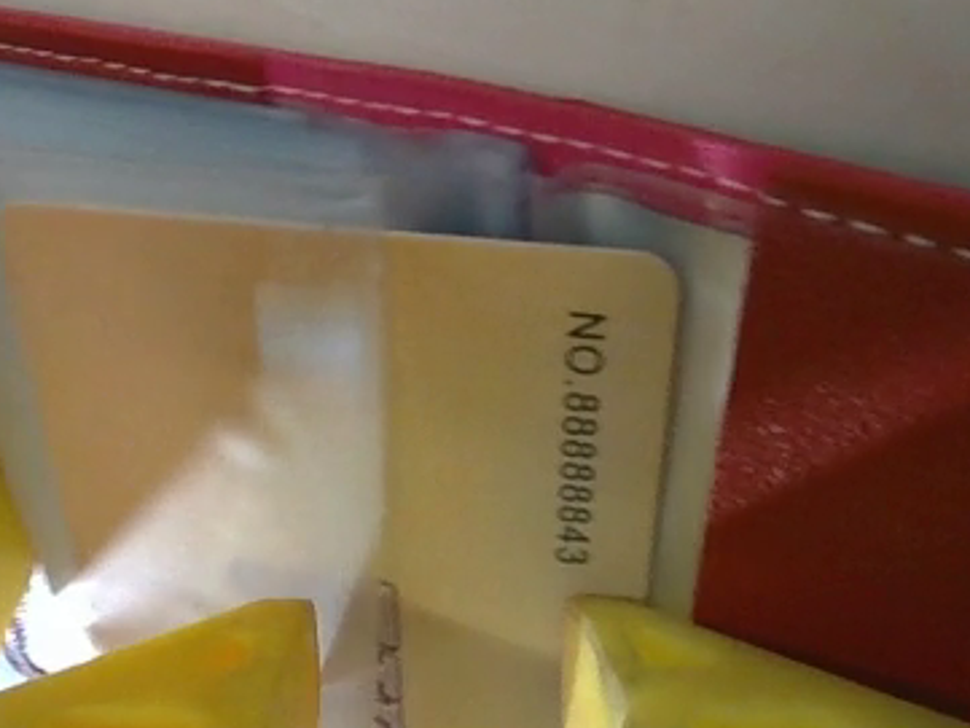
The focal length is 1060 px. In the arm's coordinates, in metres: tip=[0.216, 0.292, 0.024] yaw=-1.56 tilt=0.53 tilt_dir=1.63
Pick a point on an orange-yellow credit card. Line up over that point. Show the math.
Orange-yellow credit card: pixel (490, 409)
Spot straight below the gripper: (445, 651)
Gap right in the picture ≈ 0.002 m
Gap up in the picture ≈ 0.027 m
Picture right, in the arm's axes = (cos(yaw), sin(yaw)) = (cos(-1.56), sin(-1.56)) = (0.011, -1.000)
Picture up, in the arm's axes = (-sin(yaw), cos(yaw)) = (1.000, 0.011)
Move = gap right · picture right + gap up · picture up = 0.002 · (0.011, -1.000) + 0.027 · (1.000, 0.011) = (0.027, -0.002) m
New position = tip + move = (0.216, 0.292) + (0.027, -0.002) = (0.243, 0.290) m
Length of the move = √(0.027² + (-0.002)²) = 0.027 m
Lined up to begin with (within 0.02 m)? 0.027 ≥ 0.02, so no
